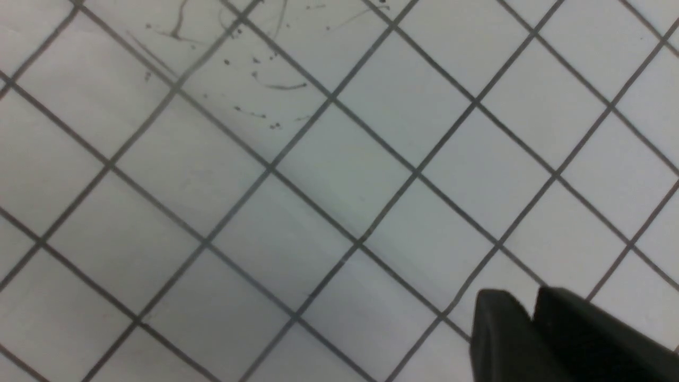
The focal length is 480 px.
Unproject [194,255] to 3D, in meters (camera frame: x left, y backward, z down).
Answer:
(0.062, -0.194, 0.022)

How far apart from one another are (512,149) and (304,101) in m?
0.093

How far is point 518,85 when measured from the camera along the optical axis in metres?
0.212

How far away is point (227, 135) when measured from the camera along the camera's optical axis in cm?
19.5

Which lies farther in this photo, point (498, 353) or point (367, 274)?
point (367, 274)

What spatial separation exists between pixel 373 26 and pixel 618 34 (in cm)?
11.2

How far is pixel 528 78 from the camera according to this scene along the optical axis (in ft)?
0.696

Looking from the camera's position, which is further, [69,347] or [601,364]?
[69,347]

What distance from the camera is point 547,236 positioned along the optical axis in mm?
214

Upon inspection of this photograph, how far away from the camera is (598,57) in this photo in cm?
21.6

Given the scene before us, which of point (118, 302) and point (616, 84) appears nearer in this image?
point (118, 302)

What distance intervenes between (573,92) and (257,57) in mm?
139

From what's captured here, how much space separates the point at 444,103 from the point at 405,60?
0.082 ft

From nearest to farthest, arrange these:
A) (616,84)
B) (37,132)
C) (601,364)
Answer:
(601,364)
(37,132)
(616,84)

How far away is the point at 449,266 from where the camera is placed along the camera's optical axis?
20.8 cm

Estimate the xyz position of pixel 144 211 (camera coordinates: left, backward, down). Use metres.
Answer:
(0.081, -0.192, 0.005)

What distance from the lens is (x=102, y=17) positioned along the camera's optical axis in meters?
0.188

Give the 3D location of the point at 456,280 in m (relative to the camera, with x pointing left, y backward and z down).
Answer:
(-0.046, -0.209, 0.035)

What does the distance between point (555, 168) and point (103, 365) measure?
0.206 m

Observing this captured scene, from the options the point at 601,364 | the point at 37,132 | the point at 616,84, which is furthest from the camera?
the point at 616,84

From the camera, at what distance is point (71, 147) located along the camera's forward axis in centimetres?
18.8

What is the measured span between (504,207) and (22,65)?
20.3 cm

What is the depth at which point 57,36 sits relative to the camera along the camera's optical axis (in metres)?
0.186
